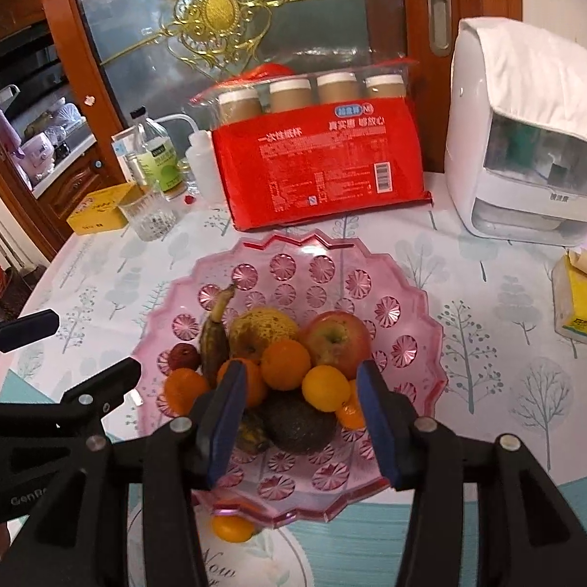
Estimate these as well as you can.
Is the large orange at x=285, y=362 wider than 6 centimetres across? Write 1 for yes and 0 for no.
0

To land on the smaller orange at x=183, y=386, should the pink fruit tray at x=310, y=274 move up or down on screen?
down

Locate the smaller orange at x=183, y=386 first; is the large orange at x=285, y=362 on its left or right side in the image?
right

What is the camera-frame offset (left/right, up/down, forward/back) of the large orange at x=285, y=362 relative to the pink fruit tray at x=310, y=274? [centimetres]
2.1 to the left / 6.9 down / 10.6 back

